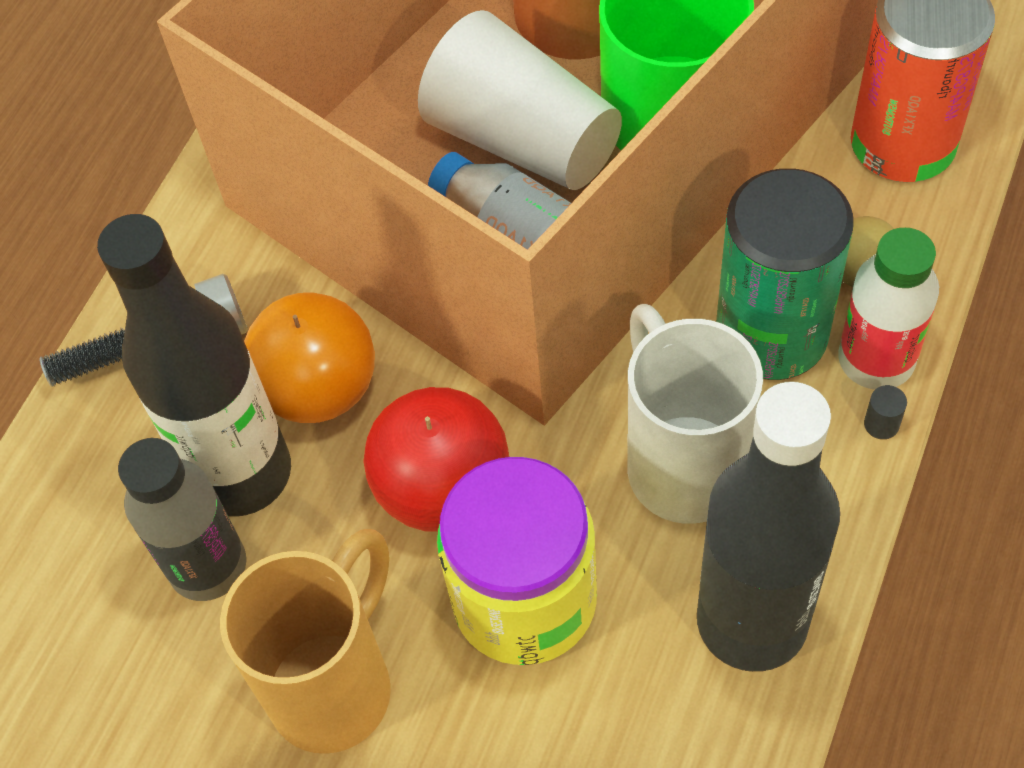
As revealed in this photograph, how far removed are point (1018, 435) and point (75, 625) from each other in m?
1.214

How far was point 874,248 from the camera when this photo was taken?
2.968ft

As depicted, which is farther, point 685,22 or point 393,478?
point 685,22

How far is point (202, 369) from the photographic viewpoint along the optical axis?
76.4 cm

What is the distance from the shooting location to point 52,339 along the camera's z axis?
190.9 cm

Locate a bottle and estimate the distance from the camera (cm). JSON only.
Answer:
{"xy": [890, 310], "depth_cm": 83.6}

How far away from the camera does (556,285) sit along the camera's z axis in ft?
2.637

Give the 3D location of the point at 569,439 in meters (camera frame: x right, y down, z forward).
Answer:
(0.033, 0.032, 0.902)

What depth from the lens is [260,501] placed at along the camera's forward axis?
0.884 metres

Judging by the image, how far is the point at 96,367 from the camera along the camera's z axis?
926mm

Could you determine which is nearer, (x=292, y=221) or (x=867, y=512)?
(x=867, y=512)

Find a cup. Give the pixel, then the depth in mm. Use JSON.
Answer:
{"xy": [516, 102], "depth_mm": 935}

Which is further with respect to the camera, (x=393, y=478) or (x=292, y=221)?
(x=292, y=221)

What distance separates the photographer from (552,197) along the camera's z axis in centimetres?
92.4

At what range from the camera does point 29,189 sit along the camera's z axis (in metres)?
2.024

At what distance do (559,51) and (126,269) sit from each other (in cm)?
42.6

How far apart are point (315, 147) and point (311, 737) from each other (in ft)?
1.006

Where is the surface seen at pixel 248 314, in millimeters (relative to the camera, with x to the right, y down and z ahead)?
(-161, -42, 957)

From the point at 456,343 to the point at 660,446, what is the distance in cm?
15.9
